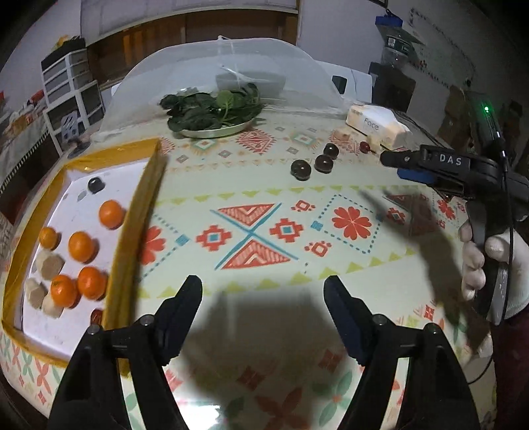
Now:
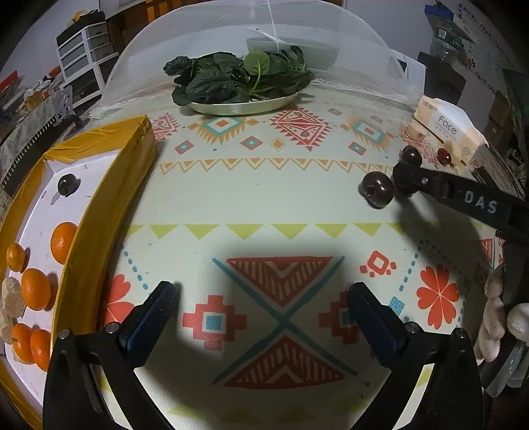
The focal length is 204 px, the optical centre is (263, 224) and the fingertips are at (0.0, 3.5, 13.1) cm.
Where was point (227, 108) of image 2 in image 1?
[207, 133]
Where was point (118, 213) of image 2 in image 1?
[149, 197]
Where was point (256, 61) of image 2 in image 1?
[224, 99]
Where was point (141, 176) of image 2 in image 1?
[158, 176]
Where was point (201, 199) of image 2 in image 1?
[199, 185]
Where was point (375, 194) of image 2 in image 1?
[298, 172]
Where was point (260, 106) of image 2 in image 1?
[228, 130]
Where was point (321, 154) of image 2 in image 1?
[268, 156]
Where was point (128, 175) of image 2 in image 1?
[153, 175]
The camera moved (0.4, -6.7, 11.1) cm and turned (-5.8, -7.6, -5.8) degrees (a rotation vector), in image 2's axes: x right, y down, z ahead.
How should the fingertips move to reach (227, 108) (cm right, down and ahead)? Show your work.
Match in image 1: (207, 133)
Lens distortion: too large to triangulate
Depth ≈ 20.8 cm
Right of the camera ≈ -4.1 cm
Down from the camera ≈ -13.5 cm
Offset = (right, down, depth) - fingertips = (-4.1, -13.5, 20.8) - (0.0, 3.5, 13.1) = (-4.1, -17.0, 7.7) cm
Is that point where the fingertips would close? no
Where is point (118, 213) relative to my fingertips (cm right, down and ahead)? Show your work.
Match in image 1: (149, 197)
Lens distortion: too large to triangulate
Depth ≈ 12.6 cm
Right of the camera ≈ -10.9 cm
Down from the camera ≈ -0.8 cm
Offset = (right, down, depth) - fingertips = (-10.9, -0.8, 12.6) - (0.0, 3.5, 13.1) = (-10.9, -4.3, -0.5) cm
Is that point where the fingertips would close? no
